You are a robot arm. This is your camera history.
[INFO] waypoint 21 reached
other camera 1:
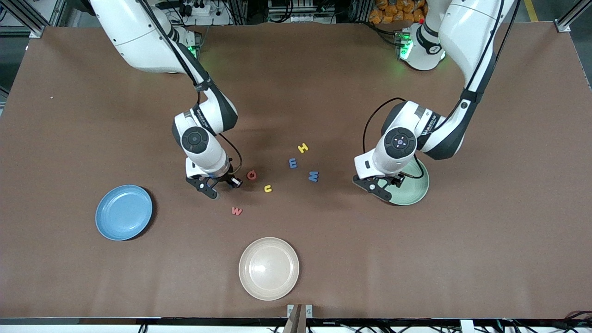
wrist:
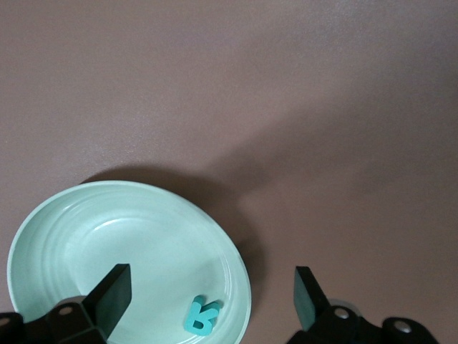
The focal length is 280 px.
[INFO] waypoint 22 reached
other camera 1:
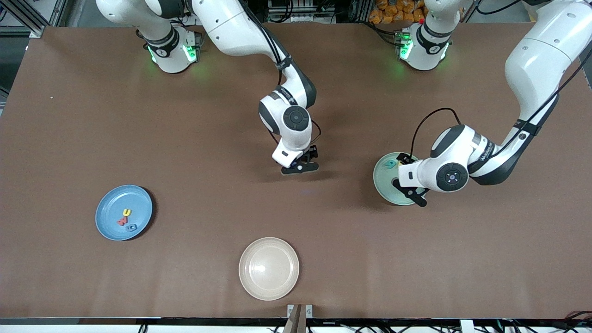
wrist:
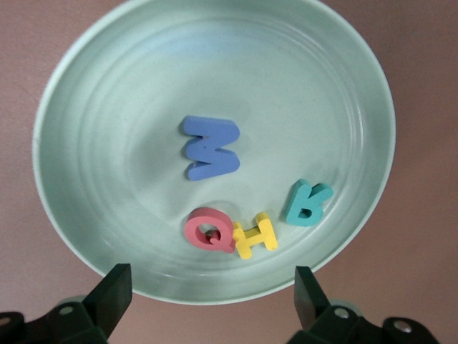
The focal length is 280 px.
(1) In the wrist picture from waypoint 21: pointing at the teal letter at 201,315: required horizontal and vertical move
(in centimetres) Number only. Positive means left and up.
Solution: [1.6, -6.8]
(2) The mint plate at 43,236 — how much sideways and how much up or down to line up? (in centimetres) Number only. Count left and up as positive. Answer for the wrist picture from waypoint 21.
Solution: [14.6, 0.6]
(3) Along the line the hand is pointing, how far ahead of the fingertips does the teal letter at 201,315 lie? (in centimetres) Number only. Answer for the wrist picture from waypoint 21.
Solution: 7.3
